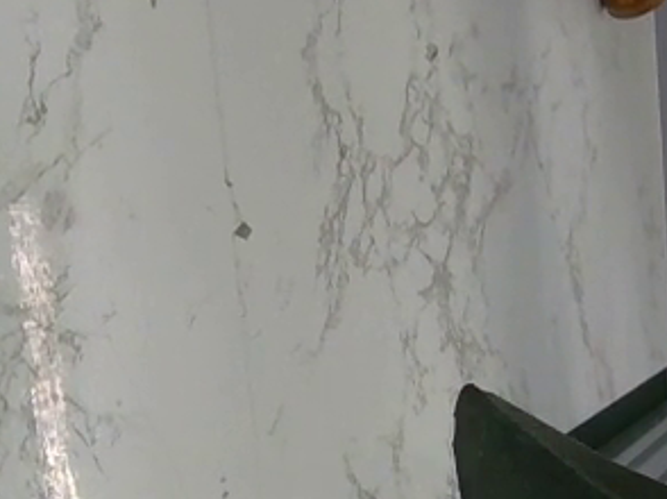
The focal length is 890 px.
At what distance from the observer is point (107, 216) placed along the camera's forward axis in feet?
0.924

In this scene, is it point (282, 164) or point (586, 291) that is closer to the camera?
point (282, 164)

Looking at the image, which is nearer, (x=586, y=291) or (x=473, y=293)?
(x=473, y=293)

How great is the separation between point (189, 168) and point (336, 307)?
0.332ft

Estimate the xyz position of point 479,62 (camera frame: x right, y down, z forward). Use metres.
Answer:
(0.076, -0.099, 0.497)

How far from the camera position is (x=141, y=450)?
0.289 m

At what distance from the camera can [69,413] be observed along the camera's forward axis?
0.867ft

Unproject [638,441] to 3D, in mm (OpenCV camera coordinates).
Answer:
(223, 143, 687)

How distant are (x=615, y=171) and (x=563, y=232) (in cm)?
10.5

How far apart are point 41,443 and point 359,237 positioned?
18.3cm

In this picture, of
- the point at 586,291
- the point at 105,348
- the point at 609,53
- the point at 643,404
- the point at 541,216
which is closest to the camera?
the point at 105,348

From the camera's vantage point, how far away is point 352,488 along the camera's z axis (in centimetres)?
38.7

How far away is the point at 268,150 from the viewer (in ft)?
1.145

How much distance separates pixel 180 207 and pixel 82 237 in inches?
1.76

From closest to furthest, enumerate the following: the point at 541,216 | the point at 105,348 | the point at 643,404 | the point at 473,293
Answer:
the point at 105,348 < the point at 473,293 < the point at 541,216 < the point at 643,404

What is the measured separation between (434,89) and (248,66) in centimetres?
14.1

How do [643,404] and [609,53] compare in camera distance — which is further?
[643,404]

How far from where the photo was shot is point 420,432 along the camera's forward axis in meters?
0.433

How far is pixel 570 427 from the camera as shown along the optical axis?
58.3 centimetres

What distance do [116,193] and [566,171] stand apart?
1.218 ft

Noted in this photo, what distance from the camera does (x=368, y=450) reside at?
0.398 meters

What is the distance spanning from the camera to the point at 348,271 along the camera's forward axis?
15.34 inches

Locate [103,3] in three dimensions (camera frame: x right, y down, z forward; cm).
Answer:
(-7.5, -7.9, 28.4)
